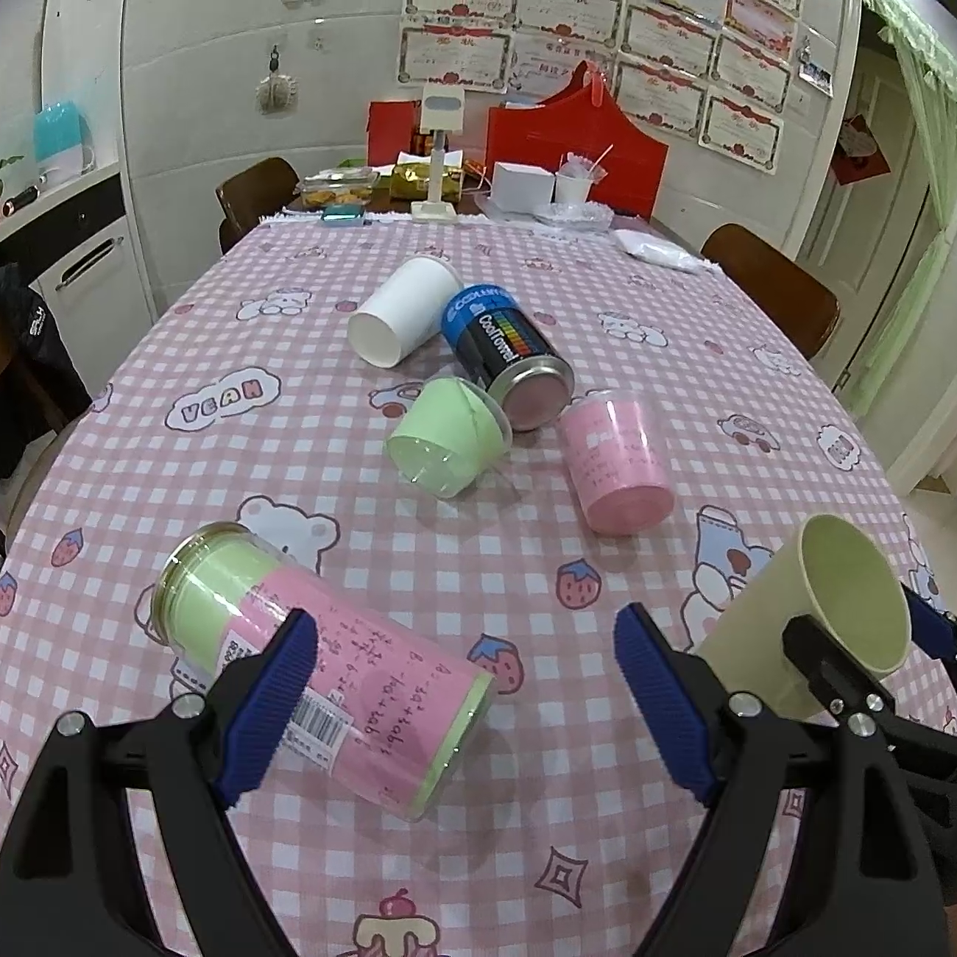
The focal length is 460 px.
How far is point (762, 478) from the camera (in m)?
0.318
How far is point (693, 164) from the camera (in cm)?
90.6
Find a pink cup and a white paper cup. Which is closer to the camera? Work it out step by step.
Pink cup: pixel (613, 447), depth ≈ 24.3 cm
White paper cup: pixel (400, 317), depth ≈ 32.0 cm
Compare the depths: 24.3 < 32.0
Answer: pink cup
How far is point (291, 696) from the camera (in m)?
0.094
